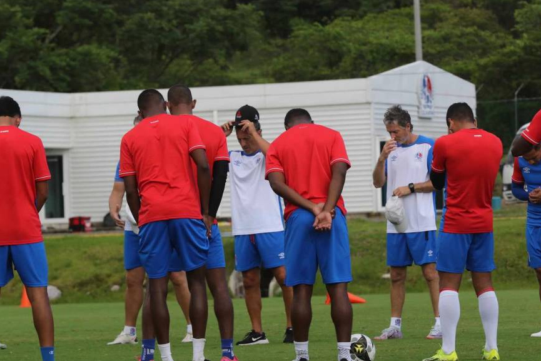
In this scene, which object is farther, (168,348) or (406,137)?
(406,137)

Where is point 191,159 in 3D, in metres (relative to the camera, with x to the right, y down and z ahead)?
(-0.66, -0.17, 16.11)

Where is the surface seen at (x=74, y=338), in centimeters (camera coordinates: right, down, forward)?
(-236, 190, 2308)

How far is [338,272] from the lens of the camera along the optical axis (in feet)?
52.4

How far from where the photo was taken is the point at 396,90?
71124 millimetres

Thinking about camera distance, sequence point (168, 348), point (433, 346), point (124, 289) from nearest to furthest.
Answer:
point (168, 348), point (433, 346), point (124, 289)

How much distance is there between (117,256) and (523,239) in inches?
409

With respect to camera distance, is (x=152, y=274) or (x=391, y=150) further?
(x=391, y=150)

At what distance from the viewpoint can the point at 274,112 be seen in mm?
69062

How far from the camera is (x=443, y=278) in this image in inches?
658

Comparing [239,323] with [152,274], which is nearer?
[152,274]

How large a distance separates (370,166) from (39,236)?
52.6m

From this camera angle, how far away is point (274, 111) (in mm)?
69125

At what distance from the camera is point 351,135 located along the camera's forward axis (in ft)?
226

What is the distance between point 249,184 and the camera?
21.3 meters

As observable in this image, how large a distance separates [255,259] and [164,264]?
541cm

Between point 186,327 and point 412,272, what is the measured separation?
63.0 ft

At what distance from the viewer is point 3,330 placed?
2642 centimetres

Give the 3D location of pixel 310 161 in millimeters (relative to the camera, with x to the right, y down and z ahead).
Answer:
(340, -165, 16234)

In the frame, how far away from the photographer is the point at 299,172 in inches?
641

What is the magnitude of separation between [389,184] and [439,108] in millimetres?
53713

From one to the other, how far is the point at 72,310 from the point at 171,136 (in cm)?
2017

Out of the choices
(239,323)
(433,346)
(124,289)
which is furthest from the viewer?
(124,289)
